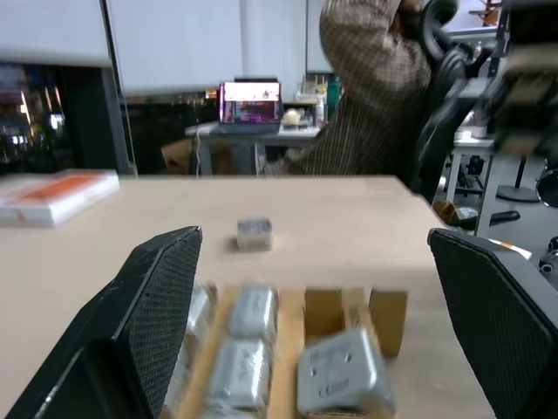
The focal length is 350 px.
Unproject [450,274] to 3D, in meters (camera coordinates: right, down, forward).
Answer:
(0.046, 0.017, 0.091)

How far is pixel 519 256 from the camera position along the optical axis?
0.074m

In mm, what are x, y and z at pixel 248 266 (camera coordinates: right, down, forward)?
(-32, 57, 360)

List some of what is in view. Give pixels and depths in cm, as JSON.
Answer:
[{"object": "seated person", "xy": [375, 96], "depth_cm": 80.1}]

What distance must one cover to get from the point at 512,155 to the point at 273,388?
218 mm

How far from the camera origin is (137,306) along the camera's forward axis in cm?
6.2

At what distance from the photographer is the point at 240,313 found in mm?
211

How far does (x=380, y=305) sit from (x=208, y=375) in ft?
0.397

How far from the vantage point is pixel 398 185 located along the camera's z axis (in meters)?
0.661

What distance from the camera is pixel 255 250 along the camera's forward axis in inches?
15.35

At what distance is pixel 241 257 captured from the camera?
37.8 cm

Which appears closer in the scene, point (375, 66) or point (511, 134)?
point (511, 134)

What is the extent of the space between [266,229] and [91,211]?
11.79 inches

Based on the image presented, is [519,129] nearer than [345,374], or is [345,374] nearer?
[345,374]

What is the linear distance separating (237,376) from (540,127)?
0.780 feet

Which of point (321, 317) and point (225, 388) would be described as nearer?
point (225, 388)

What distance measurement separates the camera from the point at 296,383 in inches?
6.99

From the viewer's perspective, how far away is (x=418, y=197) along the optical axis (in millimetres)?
579
